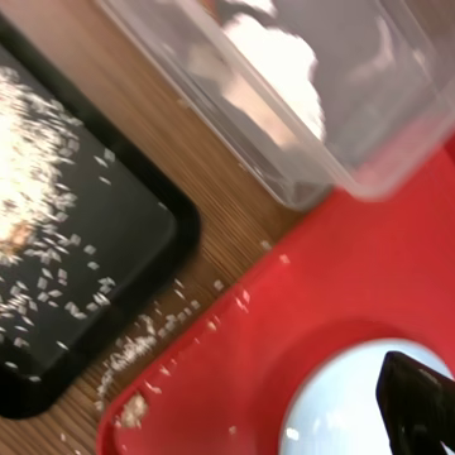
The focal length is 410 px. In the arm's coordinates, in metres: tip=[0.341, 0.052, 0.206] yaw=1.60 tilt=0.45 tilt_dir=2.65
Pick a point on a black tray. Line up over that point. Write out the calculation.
Black tray: at (133, 219)
Spot straight below the gripper: (113, 252)
Error right in the image: about 0.015 m
Error up in the image: about 0.025 m
Image right, in the arm's axes = (cos(yaw), sin(yaw)) = (cos(1.60), sin(1.60)) = (-0.029, 1.000)
Image up, in the arm's axes = (-sin(yaw), cos(yaw)) = (-1.000, -0.029)
Move = error right * image right + error up * image up = 0.015 * (-0.029, 1.000) + 0.025 * (-1.000, -0.029) = (-0.025, 0.014) m
New position = tip + move = (0.341, 0.052) + (-0.025, 0.014) = (0.316, 0.066) m
Length of the move = sqrt((-0.025)^2 + 0.014^2) = 0.029 m
Lined up before the move (within 0.02 m)? 0.029 >= 0.02, so no
